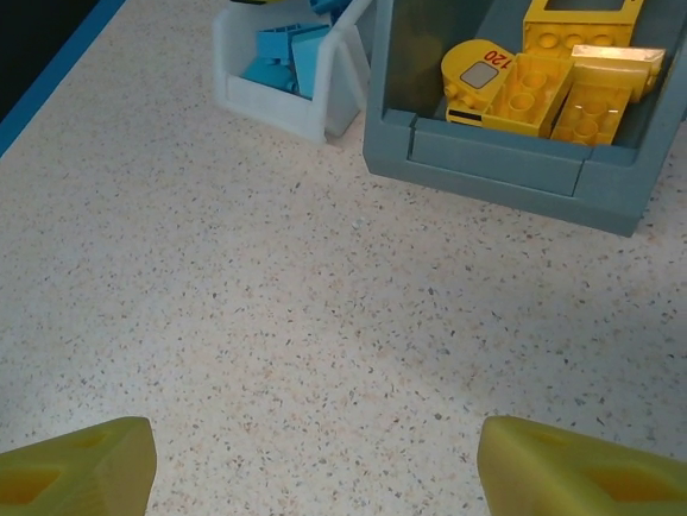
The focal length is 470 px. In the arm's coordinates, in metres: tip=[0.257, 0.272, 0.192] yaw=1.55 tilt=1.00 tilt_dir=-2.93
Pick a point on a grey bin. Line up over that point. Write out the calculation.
Grey bin: at (598, 188)
Spot straight below the gripper: (432, 489)
Offset right in the image ≈ 0.104 m
Offset up in the image ≈ 0.126 m
Image right, in the arm's axes = (cos(yaw), sin(yaw)) = (cos(1.55), sin(1.55)) = (0.021, 1.000)
Image up, in the arm's axes = (-sin(yaw), cos(yaw)) = (-1.000, 0.021)
Move = offset right × image right + offset up × image up = 0.104 × (0.021, 1.000) + 0.126 × (-1.000, 0.021) = (-0.124, 0.107) m
Target = tip + move = (0.257, 0.272) + (-0.124, 0.107) = (0.133, 0.379) m
Length of the move = √((-0.124)² + 0.107²) = 0.164 m
Lined up already (within 0.02 m)? 0.164 ≥ 0.02, so no
